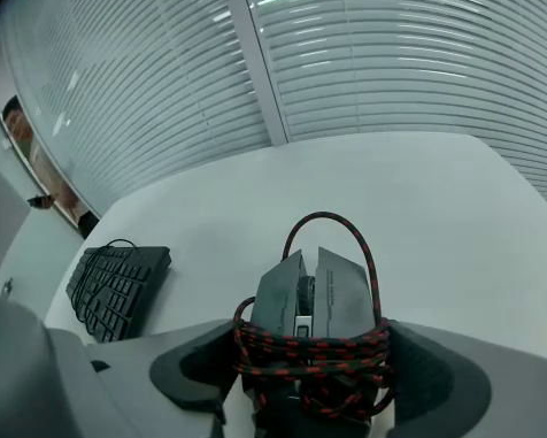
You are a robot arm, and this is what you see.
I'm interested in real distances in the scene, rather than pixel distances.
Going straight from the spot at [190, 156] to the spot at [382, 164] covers 46.1 cm.
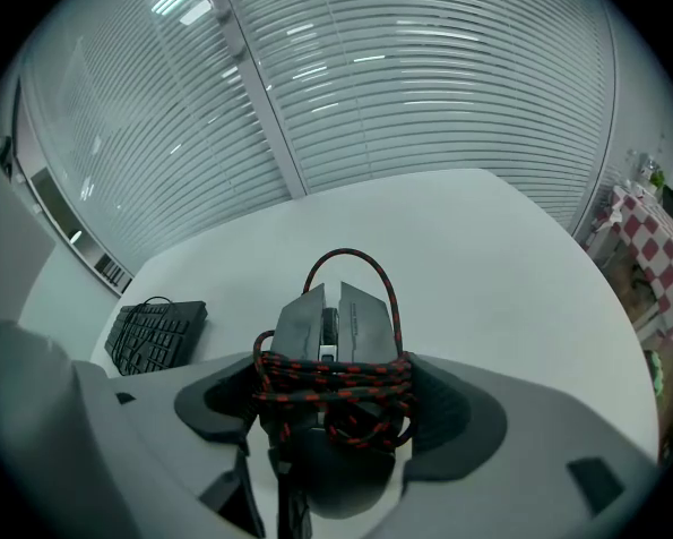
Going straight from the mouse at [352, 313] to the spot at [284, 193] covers 37.5 cm.
